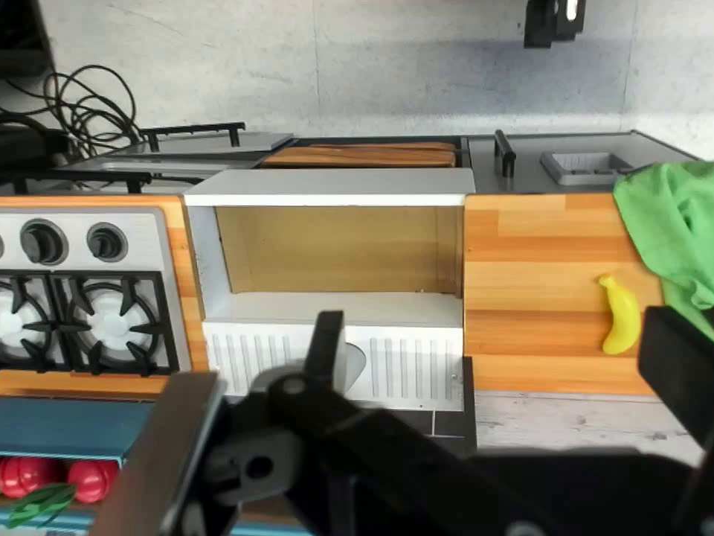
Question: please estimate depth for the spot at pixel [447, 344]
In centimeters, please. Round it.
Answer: 66cm

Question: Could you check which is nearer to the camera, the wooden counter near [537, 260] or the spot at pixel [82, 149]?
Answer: The wooden counter near [537, 260]

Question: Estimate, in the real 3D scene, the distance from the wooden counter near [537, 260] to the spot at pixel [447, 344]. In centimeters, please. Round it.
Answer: 16cm

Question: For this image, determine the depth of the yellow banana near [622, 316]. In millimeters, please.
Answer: 565mm

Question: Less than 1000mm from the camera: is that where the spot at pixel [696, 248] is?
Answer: Yep

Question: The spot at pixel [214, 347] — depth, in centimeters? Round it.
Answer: 72cm

